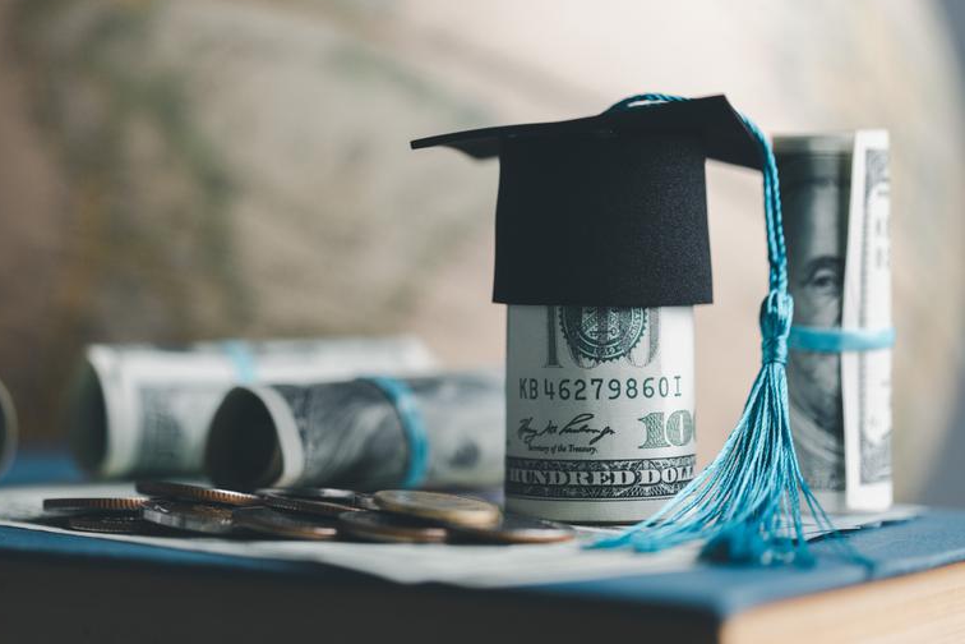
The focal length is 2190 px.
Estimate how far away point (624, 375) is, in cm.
36.3
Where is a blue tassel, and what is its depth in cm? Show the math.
Location: (755, 447)
Endpoints: (739, 559), (762, 133)
Apparent span = √((762 - 739)² + (559 - 133)²) = 427 px
Real span ≈ 7.0 cm
Depth = focal length × real span / apparent span = 2190 × 7.0 / 427 = 35.9 cm
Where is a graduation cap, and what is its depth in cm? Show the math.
Location: (656, 256)
Endpoints: (580, 122), (786, 559)
Apparent span = √((786 - 580)² + (559 - 122)²) = 483 px
Real span ≈ 8.1 cm
Depth = focal length × real span / apparent span = 2190 × 8.1 / 483 = 36.7 cm
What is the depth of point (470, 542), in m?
0.35
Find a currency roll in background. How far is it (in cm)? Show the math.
Location: (844, 304)
Endpoints: (834, 136), (849, 509)
Apparent span = √((849 - 834)² + (509 - 136)²) = 373 px
Real span ≈ 6.6 cm
Depth = focal length × real span / apparent span = 2190 × 6.6 / 373 = 38.8 cm
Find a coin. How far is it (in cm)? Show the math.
Location: (195, 493)
Endpoints: (134, 486), (262, 501)
Apparent span = √((262 - 134)² + (501 - 486)²) = 129 px
Real span ≈ 2.2 cm
Depth = focal length × real span / apparent span = 2190 × 2.2 / 129 = 37.3 cm
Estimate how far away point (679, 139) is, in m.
0.37
